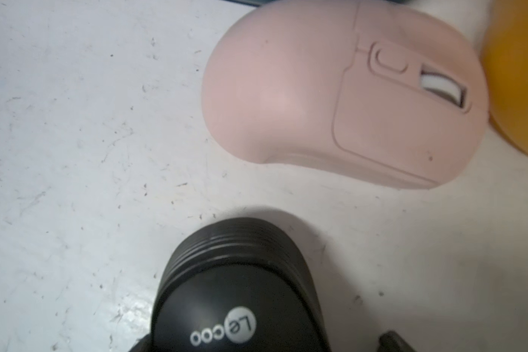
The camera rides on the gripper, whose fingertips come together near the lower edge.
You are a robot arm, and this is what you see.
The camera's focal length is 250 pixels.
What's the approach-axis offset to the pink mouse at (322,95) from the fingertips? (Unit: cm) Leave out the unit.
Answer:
2.1
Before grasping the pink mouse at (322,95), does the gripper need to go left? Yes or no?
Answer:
No.
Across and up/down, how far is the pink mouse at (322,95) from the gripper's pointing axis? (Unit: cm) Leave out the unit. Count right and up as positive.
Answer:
(1.5, 8.0)
